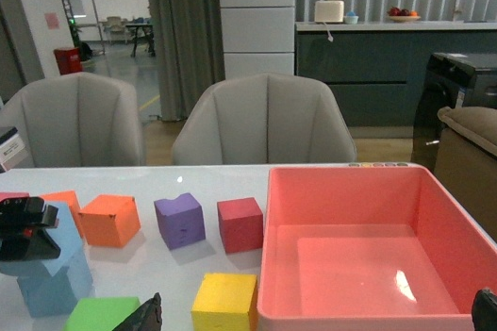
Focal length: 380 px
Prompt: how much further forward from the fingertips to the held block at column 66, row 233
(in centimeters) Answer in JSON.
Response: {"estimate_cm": 28.4}

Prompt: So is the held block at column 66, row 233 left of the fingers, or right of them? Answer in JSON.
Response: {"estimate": "left"}

